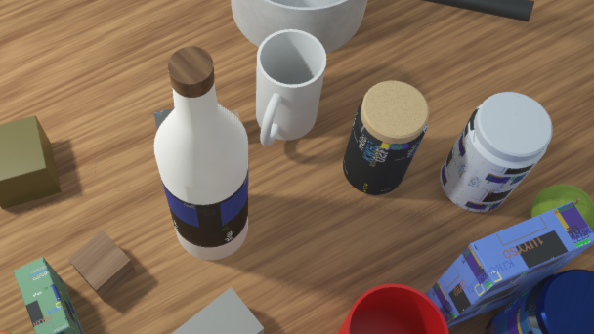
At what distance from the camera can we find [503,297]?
637 mm

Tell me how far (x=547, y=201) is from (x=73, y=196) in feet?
1.591

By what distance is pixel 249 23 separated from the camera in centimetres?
78.8

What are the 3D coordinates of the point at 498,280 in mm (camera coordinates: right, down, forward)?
(149, 84, 528)

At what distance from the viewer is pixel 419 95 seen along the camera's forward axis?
644mm

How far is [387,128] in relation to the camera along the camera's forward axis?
2.058ft

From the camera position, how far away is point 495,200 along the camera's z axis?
28.05 inches

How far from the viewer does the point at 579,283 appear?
1.851 ft

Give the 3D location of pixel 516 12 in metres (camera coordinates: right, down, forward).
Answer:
(0.222, -0.158, 0.712)

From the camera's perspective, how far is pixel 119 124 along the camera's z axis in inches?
29.96

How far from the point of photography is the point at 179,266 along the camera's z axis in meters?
0.697

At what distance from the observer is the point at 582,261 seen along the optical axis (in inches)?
28.69

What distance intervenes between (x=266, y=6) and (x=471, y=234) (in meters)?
0.323

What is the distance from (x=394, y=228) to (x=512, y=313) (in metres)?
0.157

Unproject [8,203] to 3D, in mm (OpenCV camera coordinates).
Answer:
(-302, 39, 702)
